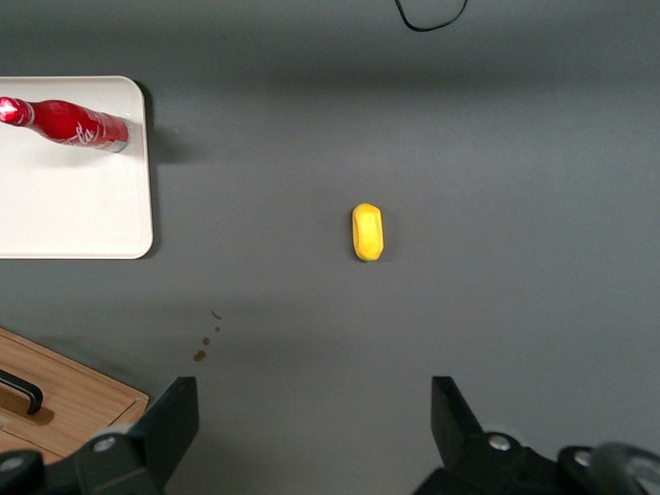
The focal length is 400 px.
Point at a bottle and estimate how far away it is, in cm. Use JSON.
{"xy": [65, 123], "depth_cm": 46.7}
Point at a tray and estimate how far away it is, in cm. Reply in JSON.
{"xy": [72, 201], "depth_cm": 59.9}
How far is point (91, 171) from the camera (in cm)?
59.2
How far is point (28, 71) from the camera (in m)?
0.57
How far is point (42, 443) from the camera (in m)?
0.48
